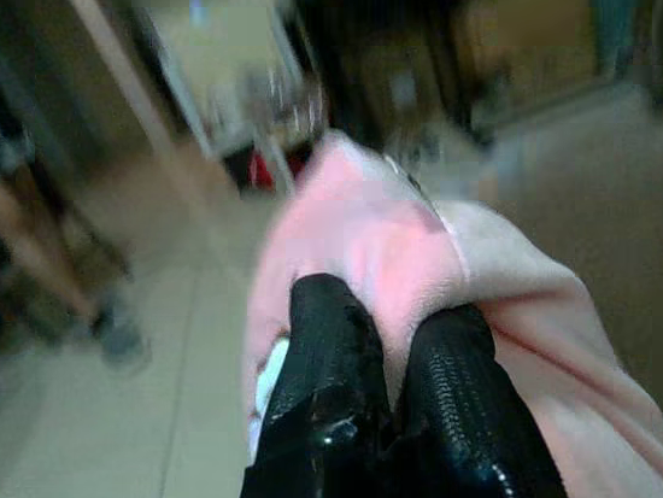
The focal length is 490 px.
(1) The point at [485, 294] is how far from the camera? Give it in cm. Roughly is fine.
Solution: 9
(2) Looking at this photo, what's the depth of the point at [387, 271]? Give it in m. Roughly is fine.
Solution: 0.08
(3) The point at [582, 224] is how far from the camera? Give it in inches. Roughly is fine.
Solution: 16
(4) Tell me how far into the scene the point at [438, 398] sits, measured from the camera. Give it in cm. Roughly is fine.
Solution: 6
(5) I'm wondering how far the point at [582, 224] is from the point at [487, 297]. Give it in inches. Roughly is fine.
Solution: 14
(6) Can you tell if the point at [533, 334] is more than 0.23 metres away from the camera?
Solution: No
